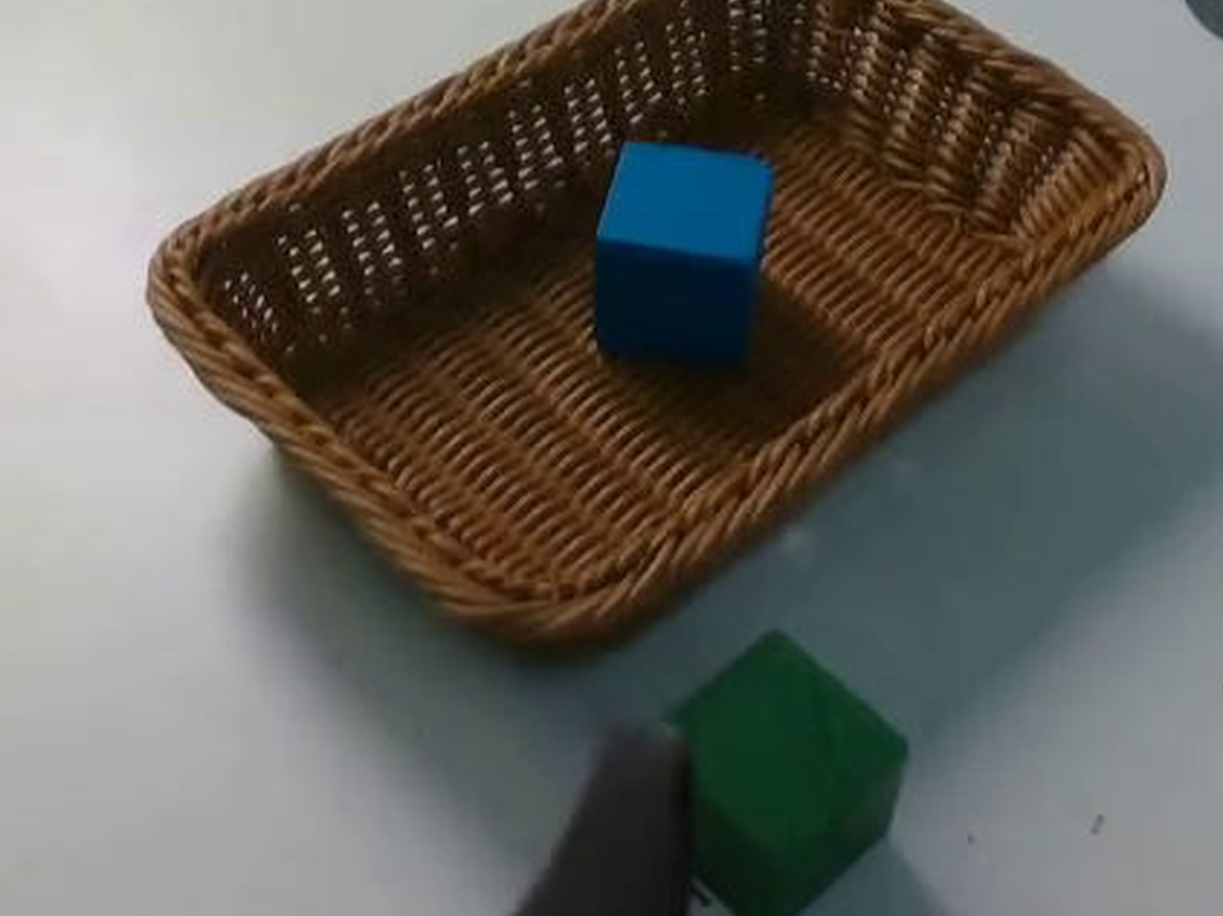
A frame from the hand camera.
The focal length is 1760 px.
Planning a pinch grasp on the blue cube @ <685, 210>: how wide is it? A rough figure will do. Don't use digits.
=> Five centimetres.
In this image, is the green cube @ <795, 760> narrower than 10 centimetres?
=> Yes.
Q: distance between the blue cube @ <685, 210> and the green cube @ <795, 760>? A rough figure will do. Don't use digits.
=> Nineteen centimetres.
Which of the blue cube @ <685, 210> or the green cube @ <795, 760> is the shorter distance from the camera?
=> The green cube.
